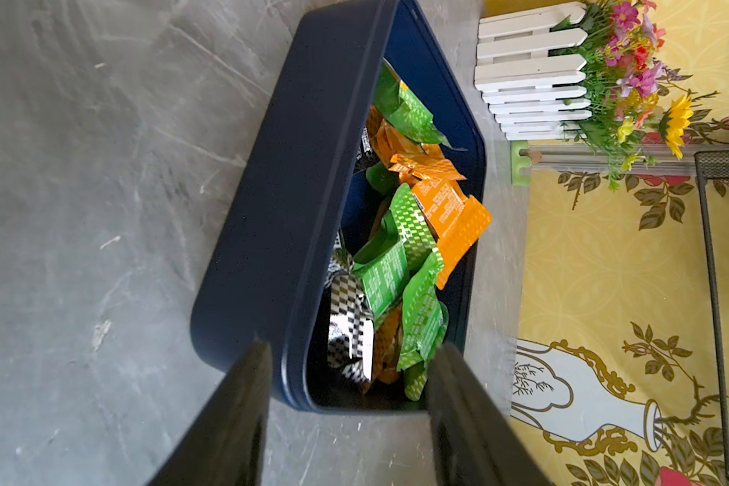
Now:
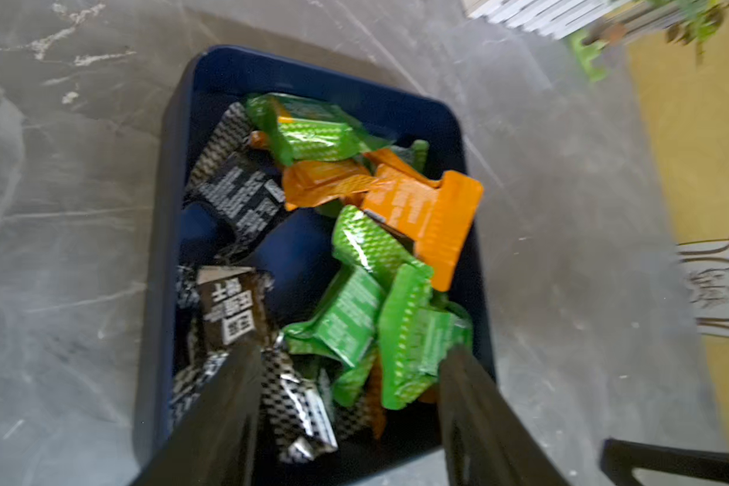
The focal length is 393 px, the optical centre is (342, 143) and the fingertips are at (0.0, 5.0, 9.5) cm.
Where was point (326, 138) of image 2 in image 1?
[416, 119]
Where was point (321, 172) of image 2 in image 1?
[405, 144]
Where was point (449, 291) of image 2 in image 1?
[441, 291]
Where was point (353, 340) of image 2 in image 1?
[380, 298]
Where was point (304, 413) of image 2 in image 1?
[356, 341]
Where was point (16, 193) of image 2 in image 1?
[186, 8]
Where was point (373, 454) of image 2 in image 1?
[357, 399]
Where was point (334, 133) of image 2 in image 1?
[422, 118]
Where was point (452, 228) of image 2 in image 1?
[459, 242]
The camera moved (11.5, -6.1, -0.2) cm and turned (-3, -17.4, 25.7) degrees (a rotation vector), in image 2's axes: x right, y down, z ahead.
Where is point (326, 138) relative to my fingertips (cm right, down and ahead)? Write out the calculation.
Same point in image 1: (416, 119)
Lens distortion: small
Without the rotation = (416, 119) rotated by (3, 17.4, -25.7) degrees = (522, 34)
Disparity in x = 522 - 326 = 196 px
Pixels from centre = 522 - 342 = 180 px
Depth = (focal length · move right - pixels from centre · move ahead) / disparity = (393 · 11.5 - 180 · (-0.2)) / 196 = (4519.5 - (-36)) / 196 = 4555.5 / 196 = 23.2 cm
Right of the camera = (x - centre x) · depth / focal length = (326 - 342) · 23.2 / 393 = -0.9 cm
Down from the camera = (y - centre y) · depth / focal length = (138 - 143) · 23.2 / 393 = -0.3 cm
From the fingertips = (right, down, depth) - fingertips = (-0.9, -0.3, 23.2) - (0.0, 5.0, 9.5) = (-0.9, -5.3, 13.7) cm
Between the fingers? no
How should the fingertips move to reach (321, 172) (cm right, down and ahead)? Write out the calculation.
Same point in image 1: (405, 144)
Lens distortion: small
Without the rotation = (405, 144) rotated by (3, 17.4, -25.7) degrees = (523, 64)
Disparity in x = 523 - 321 = 202 px
Pixels from centre = 523 - 342 = 181 px
Depth = (focal length · move right - pixels from centre · move ahead) / disparity = (393 · 11.5 - 181 · (-0.2)) / 202 = (4519.5 - (-36.2)) / 202 = 4555.7 / 202 = 22.6 cm
Right of the camera = (x - centre x) · depth / focal length = (321 - 342) · 22.6 / 393 = -1.2 cm
Down from the camera = (y - centre y) · depth / focal length = (172 - 143) · 22.6 / 393 = 1.7 cm
From the fingertips = (right, down, depth) - fingertips = (-1.2, 1.7, 22.6) - (0.0, 5.0, 9.5) = (-1.2, -3.3, 13.1) cm
Between the fingers? no
